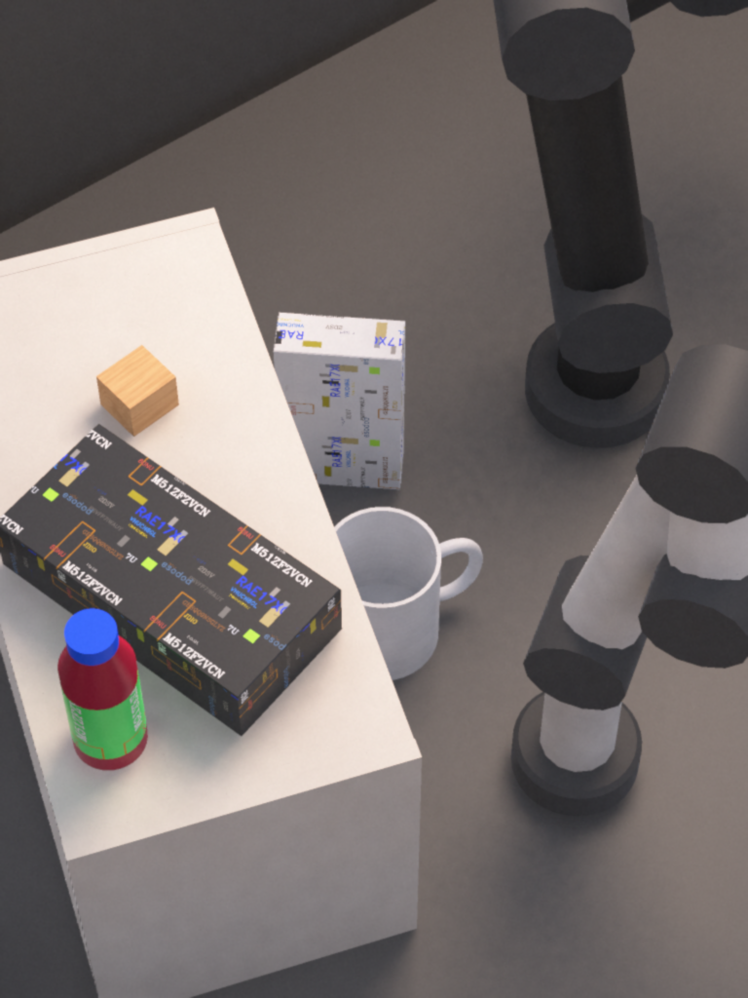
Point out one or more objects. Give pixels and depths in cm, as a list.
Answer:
- box (171, 577): 156.2 cm
- mug (398, 572): 189.0 cm

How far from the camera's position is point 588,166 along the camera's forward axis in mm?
1732

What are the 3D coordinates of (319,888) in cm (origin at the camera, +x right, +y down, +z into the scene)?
(-3.5, 25.2, 165.4)

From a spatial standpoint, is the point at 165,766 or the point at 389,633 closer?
the point at 165,766

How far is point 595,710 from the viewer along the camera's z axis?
171.3cm

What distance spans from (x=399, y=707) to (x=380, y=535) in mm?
302

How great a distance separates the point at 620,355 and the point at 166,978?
569mm

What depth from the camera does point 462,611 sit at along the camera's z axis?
74.73 inches

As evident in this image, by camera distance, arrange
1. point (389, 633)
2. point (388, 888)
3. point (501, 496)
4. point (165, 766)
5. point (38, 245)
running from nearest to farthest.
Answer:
1. point (165, 766)
2. point (388, 888)
3. point (389, 633)
4. point (501, 496)
5. point (38, 245)

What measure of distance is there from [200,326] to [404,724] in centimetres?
33.5

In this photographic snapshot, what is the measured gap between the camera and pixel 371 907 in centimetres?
170.5

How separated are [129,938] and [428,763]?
0.296 meters

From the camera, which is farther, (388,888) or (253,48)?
(253,48)

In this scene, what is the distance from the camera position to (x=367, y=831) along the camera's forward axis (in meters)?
1.608

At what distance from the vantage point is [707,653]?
1524mm

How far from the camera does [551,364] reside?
1.980 metres

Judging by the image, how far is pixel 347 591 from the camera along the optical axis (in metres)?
1.613

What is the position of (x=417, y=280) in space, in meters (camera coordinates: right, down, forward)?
(0.035, -0.178, 2.071)
